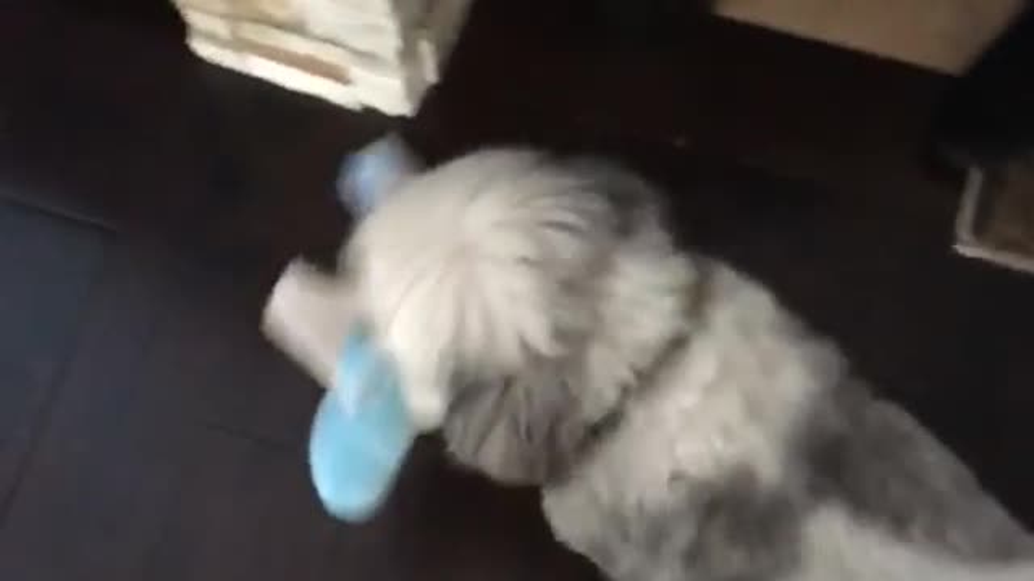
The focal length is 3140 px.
The blue stuffed toy at (361, 376) appears at a camera distance of 6 ft.
Seen from the camera, pixel (529, 271) lies at a depth of 6 ft.
Straight-line distance, the blue stuffed toy at (361, 376) to pixel (876, 191): 2 ft.
In camera coordinates, pixel (572, 225) has a depth of 6 ft.
In camera coordinates, pixel (430, 260) has a depth of 6 ft.
Seen from the camera, pixel (876, 191) lies at a depth of 7 ft.
